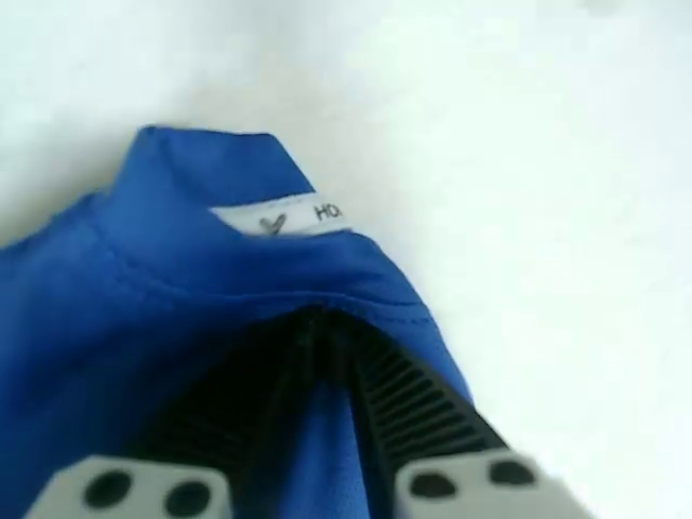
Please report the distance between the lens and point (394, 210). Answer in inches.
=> Its depth is about 5.7 in.
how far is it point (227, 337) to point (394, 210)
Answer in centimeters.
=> Approximately 6.0 cm.
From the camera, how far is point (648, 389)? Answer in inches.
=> Point (648, 389) sits about 6.0 in away.
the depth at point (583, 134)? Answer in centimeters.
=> Its depth is about 16.0 cm.
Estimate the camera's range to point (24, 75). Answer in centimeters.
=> Maybe 13.0 cm.
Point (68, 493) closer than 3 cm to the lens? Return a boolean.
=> false
